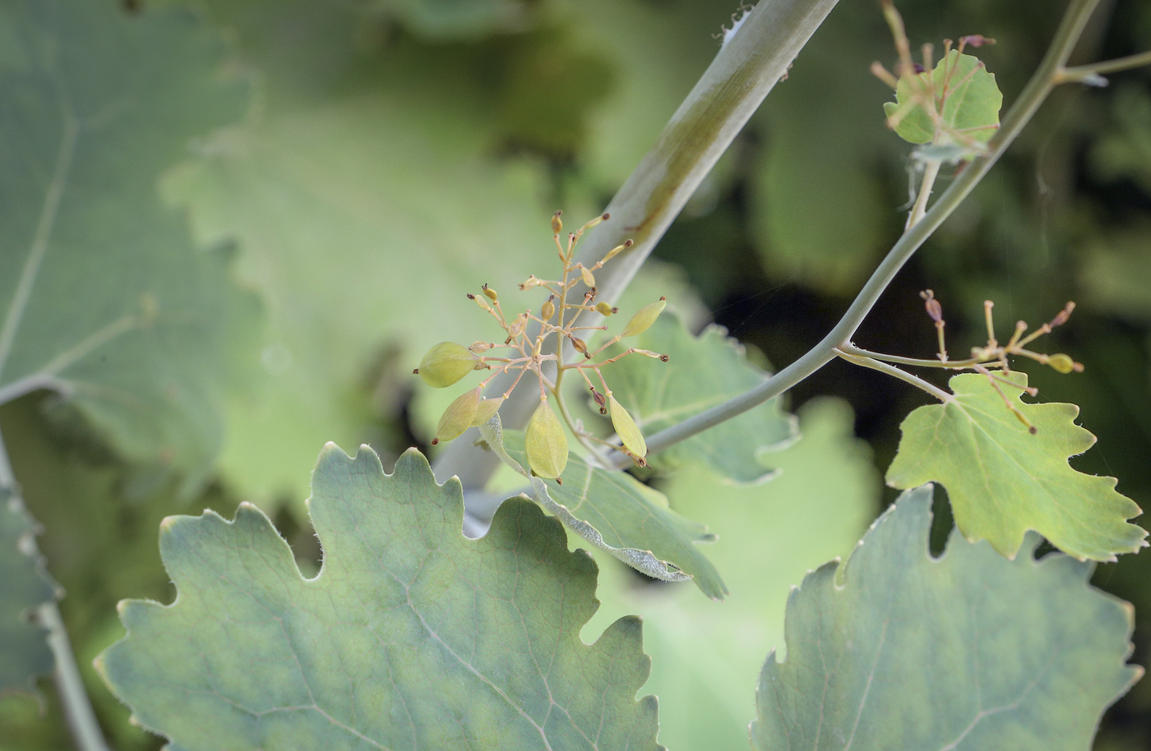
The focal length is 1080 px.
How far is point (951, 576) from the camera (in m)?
0.158
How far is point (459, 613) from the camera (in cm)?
13.4
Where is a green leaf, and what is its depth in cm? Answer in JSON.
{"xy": [623, 518], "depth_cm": 12.7}
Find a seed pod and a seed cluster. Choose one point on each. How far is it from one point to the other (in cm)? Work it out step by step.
Seed pod: pixel (546, 443), depth ≈ 12.3 cm
Seed cluster: pixel (538, 352), depth ≈ 13.2 cm
Offset across the image ≈ 1.1 cm
Depth offset = 13.2 − 12.3 = 0.9 cm
Straight-line distance = √(offset across the image² + depth offset²) = √(1.1² + 0.9²) = 1.4 cm
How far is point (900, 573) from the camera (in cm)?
15.4
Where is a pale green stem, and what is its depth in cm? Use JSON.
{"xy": [895, 374], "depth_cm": 12.6}
